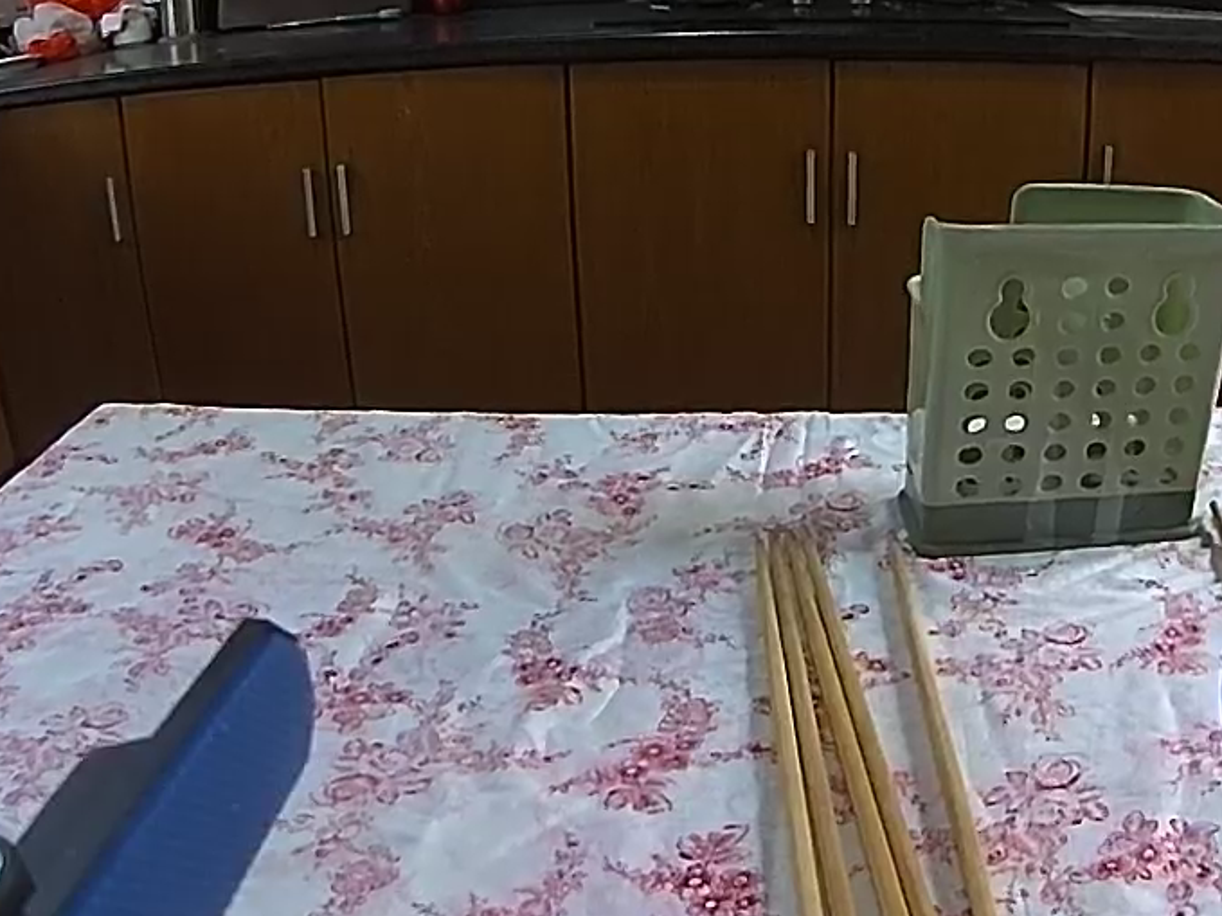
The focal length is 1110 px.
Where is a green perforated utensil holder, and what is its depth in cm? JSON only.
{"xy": [1068, 373], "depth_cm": 41.1}
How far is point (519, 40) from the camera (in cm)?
145.6
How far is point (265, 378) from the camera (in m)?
1.60
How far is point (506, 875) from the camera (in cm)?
26.6
